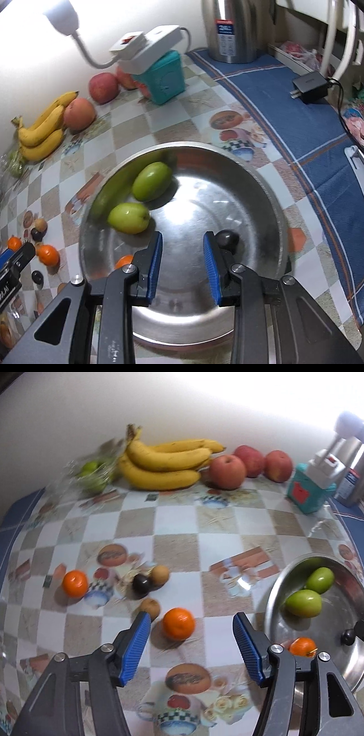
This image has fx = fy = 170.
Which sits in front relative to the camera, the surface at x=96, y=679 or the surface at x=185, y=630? The surface at x=96, y=679.
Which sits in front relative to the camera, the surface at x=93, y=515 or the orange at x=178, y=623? The orange at x=178, y=623.
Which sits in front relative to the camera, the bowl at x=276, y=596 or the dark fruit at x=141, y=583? The bowl.
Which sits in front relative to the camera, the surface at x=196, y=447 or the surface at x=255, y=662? The surface at x=255, y=662.
